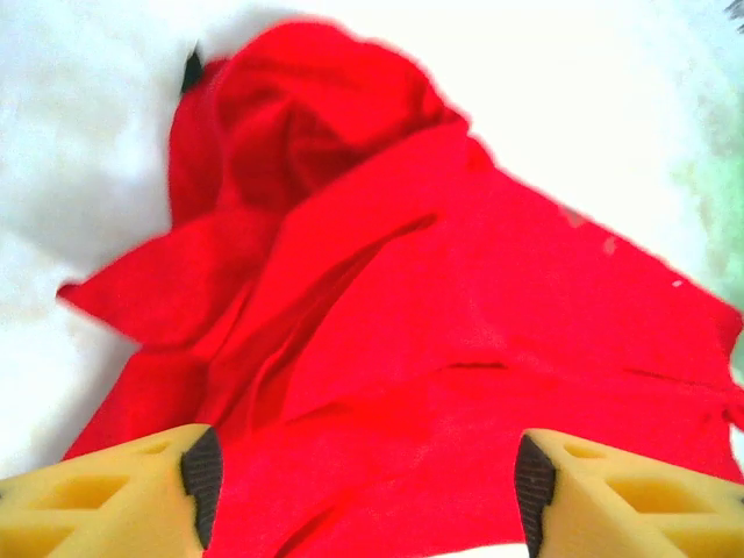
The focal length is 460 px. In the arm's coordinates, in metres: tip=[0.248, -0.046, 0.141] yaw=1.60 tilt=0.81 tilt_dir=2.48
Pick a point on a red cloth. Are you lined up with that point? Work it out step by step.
Red cloth: pixel (360, 301)
Spot straight below the gripper: (223, 400)
Gap right in the image ~ 0.057 m
Gap up in the image ~ 0.041 m
Image right, in the arm's axes = (cos(yaw), sin(yaw)) = (cos(1.60), sin(1.60)) = (-0.029, 1.000)
Image up, in the arm's axes = (-sin(yaw), cos(yaw)) = (-1.000, -0.029)
Move = gap right * image right + gap up * image up = 0.057 * (-0.029, 1.000) + 0.041 * (-1.000, -0.029) = (-0.043, 0.056) m
Target = tip + move = (0.248, -0.046) + (-0.043, 0.056) = (0.205, 0.010) m
Length of the move = sqrt((-0.043)**2 + 0.056**2) = 0.071 m
Lined up (within 0.02 m)? 0.071 >= 0.02, so no
